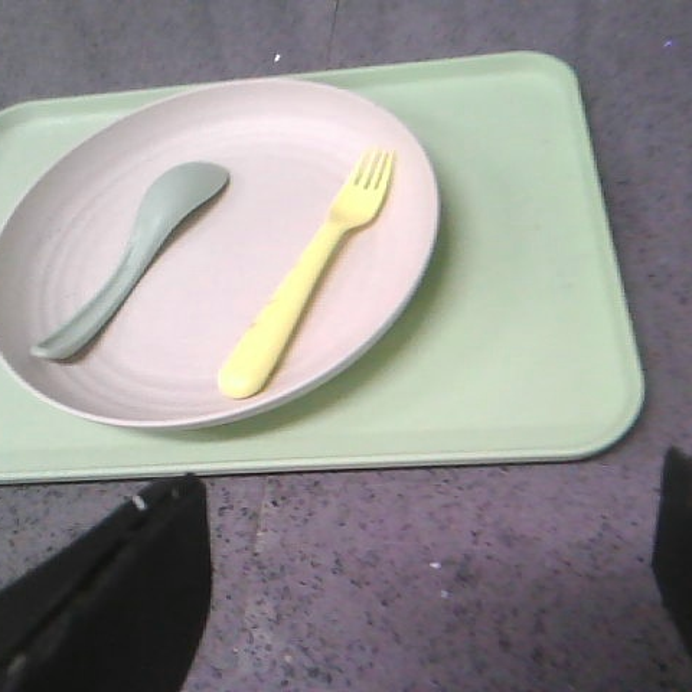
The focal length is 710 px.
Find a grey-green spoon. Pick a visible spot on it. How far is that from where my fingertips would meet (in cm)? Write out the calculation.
Where the fingertips would meet: pixel (431, 524), depth ≈ 11.7 cm
Grey-green spoon: pixel (185, 186), depth ≈ 38.7 cm
Ahead = object depth - fingertip depth = 38.7 - 11.7 = 27.0 cm
Right of the fingertips ≈ -12.7 cm
Down from the fingertips ≈ -10.9 cm
Distance = √(ahead² + right² + down²) = √(27.0² + (-12.7)² + (-10.9)²) = 31.8 cm
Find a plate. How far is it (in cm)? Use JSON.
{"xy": [289, 137], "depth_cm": 41.8}
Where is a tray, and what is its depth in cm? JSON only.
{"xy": [509, 359], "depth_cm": 31.6}
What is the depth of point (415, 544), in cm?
27.7
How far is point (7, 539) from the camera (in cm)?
30.1
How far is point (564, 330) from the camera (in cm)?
32.1
